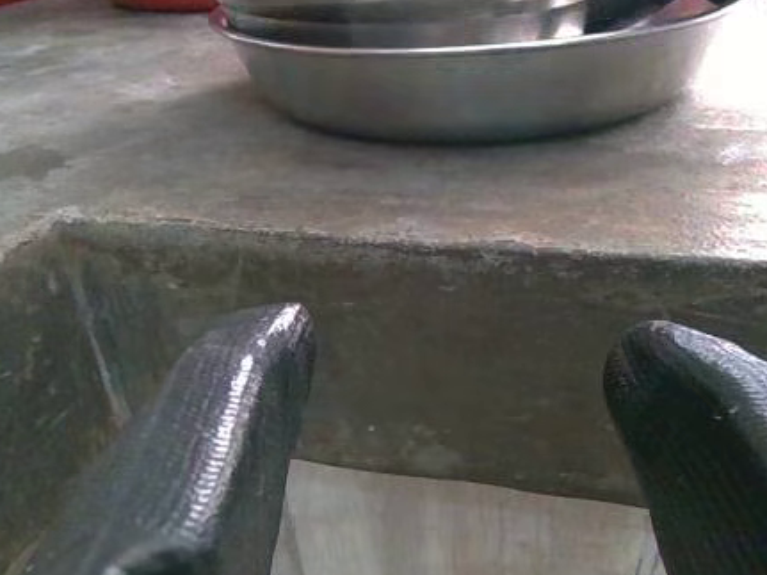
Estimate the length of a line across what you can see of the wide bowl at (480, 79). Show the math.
True size ≈ 14.7 cm
Edges: (255, 85), (694, 74)
Size in the image = √((694 − 255)² + (85 − 74)²) = 439 px
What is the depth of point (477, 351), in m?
0.177
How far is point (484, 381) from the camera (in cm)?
18.2
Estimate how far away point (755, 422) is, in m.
0.069
